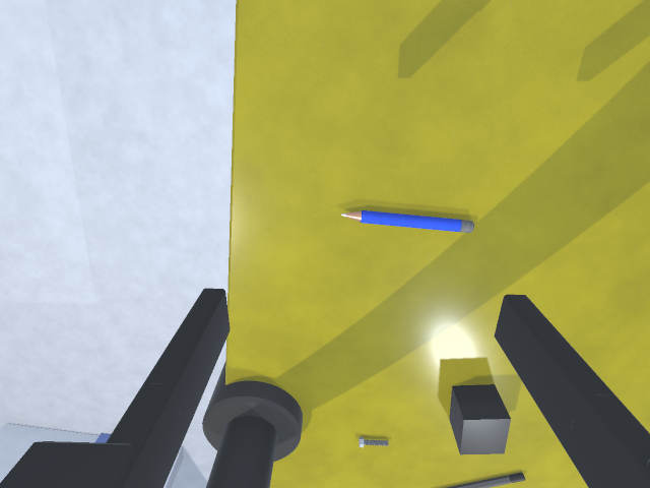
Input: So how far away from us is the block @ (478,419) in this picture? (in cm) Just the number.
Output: 28.7
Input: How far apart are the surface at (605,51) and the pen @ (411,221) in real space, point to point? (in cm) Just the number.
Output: 14.0
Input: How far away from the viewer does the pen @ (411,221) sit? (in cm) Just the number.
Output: 24.3
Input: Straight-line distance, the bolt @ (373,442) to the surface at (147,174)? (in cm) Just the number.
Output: 98.1
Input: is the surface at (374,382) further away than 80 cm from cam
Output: no
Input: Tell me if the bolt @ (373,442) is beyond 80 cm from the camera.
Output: no
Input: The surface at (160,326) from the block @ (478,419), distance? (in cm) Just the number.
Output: 124.7
